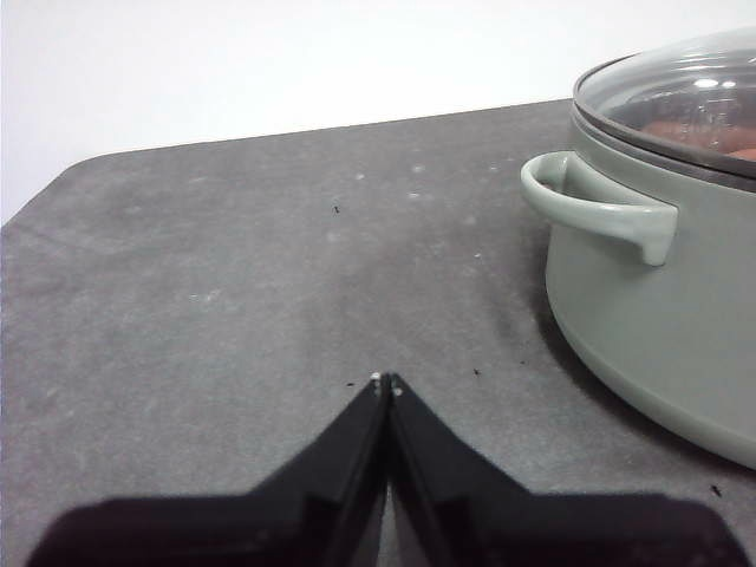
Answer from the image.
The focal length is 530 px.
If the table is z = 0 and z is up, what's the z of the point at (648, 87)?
about 12.9 cm
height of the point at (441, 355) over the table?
about 0.0 cm
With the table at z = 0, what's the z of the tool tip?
about 11.8 cm
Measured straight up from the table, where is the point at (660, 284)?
about 8.8 cm
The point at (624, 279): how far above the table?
about 8.4 cm
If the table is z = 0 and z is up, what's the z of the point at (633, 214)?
about 12.0 cm
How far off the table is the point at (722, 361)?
about 6.7 cm
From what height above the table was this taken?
about 21.1 cm
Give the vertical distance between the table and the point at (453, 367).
about 0.0 cm
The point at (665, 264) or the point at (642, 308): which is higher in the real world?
the point at (665, 264)
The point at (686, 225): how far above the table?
about 11.6 cm
